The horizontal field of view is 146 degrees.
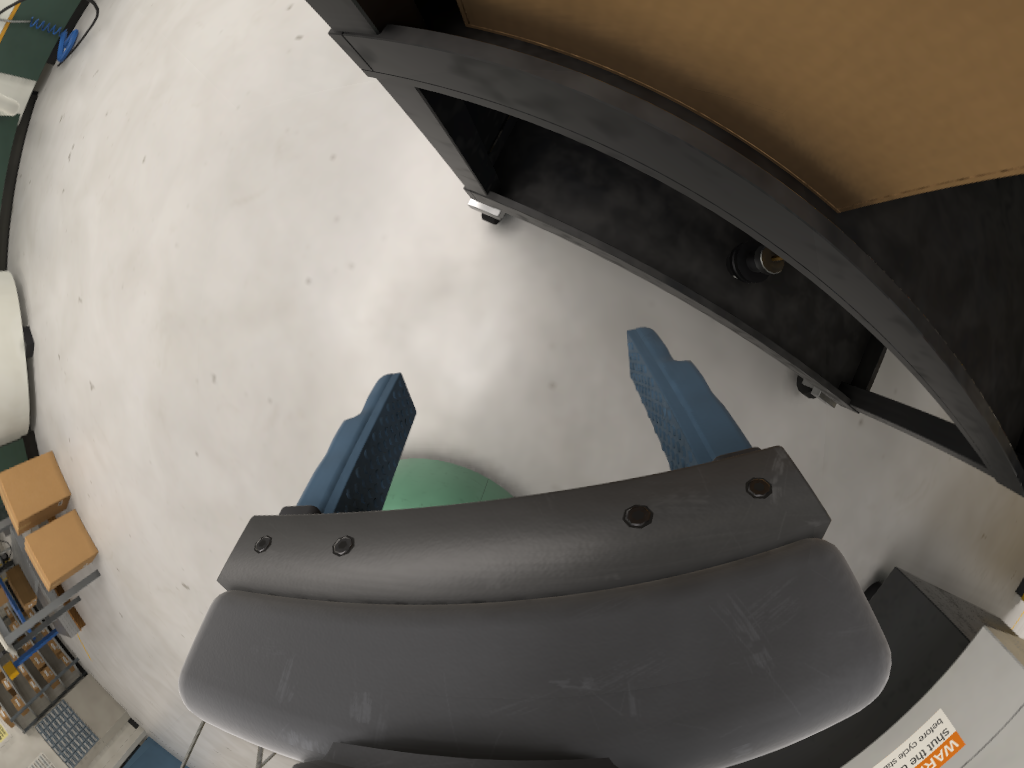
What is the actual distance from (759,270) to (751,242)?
0.159 feet

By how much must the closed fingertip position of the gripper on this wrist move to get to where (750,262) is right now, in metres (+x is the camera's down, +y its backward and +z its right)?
(-0.167, -0.326, 0.335)

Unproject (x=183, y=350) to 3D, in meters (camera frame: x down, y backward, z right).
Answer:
(-0.092, -0.842, -0.906)

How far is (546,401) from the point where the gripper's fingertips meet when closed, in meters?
0.627

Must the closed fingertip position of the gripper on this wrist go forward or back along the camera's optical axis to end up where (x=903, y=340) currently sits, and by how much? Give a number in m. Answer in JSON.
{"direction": "forward", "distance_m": 0.022}

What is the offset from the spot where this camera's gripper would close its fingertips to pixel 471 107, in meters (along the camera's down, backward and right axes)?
(-0.303, -0.218, -0.046)

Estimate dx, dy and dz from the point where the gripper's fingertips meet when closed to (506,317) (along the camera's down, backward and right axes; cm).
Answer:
(-12.1, -59.6, -1.2)

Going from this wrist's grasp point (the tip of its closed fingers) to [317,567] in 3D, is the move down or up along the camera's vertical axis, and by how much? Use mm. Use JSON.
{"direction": "down", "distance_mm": 36}

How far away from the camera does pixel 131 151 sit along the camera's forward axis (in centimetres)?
73.5

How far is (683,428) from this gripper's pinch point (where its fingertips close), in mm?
76

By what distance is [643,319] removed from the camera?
2.377 feet

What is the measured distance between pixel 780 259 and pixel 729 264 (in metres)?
0.120

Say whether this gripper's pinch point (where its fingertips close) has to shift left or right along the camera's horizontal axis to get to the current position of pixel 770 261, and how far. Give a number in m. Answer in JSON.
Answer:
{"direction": "right", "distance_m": 0.342}

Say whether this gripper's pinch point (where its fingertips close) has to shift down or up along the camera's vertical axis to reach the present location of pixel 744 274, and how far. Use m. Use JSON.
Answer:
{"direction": "up", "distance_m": 0.153}

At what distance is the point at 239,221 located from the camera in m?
0.756

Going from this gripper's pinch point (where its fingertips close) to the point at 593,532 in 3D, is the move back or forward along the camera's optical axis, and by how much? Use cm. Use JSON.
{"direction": "back", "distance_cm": 9.6}

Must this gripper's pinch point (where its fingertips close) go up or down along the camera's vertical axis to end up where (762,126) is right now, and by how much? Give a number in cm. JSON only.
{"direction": "up", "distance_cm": 13.7}

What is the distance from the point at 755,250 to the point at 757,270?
2.9cm

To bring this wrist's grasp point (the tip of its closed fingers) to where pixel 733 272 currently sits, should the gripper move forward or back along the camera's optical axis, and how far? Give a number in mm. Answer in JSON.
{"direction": "forward", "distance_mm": 365}

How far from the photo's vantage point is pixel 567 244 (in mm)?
710
